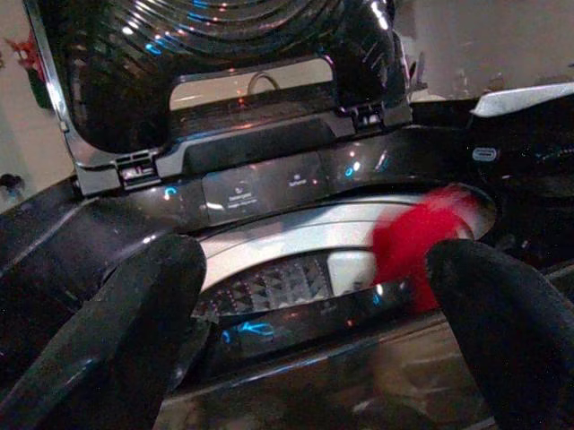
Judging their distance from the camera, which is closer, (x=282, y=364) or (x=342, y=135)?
(x=282, y=364)

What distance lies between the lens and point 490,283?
0.078 m

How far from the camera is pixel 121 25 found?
410 millimetres

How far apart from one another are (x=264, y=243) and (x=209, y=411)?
40.3cm

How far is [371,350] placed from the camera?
0.467ft

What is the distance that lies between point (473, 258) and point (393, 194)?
458 mm

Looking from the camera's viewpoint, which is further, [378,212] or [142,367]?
[378,212]

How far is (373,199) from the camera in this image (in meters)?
0.537

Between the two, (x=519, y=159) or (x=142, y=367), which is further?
(x=519, y=159)

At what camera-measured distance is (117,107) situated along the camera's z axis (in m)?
0.421

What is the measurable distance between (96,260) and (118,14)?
27.4 cm

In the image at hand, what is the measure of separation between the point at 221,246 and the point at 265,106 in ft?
0.676

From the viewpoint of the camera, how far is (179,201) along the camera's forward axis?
46.2 centimetres

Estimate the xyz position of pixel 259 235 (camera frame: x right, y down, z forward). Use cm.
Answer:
(-4.4, 3.0, 53.1)

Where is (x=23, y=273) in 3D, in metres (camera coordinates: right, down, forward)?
(-0.220, 0.049, 0.300)

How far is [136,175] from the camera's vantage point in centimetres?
43.6

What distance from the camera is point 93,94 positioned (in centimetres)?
40.8

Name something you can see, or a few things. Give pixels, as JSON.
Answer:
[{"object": "red garment", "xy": [413, 243]}]
